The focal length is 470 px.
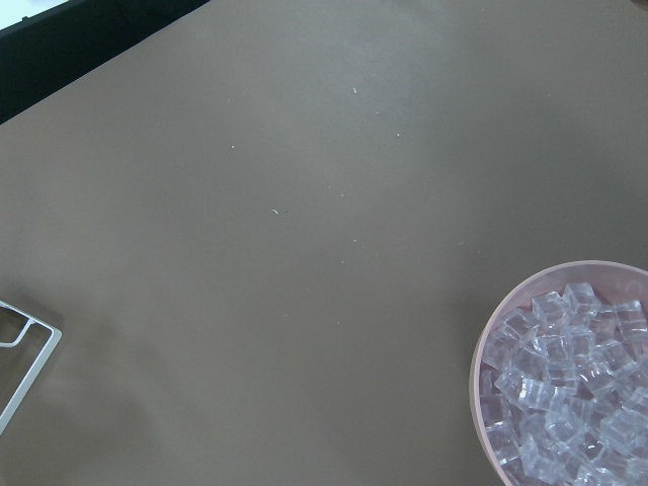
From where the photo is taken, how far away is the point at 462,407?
411 mm

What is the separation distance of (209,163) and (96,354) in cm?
21.1

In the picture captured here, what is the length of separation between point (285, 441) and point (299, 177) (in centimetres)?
25.0

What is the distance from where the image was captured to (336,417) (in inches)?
16.03

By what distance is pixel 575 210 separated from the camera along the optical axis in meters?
0.471

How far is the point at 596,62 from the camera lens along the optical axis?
0.529 metres

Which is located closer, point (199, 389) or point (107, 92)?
point (199, 389)

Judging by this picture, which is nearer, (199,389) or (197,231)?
(199,389)

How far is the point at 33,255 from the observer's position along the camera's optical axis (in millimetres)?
452

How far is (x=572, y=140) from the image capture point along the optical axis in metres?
0.496

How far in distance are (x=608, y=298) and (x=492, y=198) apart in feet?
0.465

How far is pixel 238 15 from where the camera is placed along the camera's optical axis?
1.794ft

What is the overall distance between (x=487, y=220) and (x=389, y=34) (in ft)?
0.801

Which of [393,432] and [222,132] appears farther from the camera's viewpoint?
[222,132]

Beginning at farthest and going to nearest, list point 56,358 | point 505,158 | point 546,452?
point 505,158 → point 56,358 → point 546,452

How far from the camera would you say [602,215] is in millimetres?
469

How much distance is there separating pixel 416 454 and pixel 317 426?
0.285ft

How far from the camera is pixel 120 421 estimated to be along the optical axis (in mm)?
405

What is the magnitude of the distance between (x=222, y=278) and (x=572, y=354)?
0.310 m

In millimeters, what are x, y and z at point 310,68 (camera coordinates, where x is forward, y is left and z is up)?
(524, 16, 197)

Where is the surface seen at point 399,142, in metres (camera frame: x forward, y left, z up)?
(0.495, -0.079, 0.109)

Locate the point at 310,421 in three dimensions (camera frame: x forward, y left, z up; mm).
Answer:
(406, 12, -152)

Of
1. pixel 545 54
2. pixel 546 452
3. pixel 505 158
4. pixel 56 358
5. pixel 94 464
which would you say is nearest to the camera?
pixel 546 452
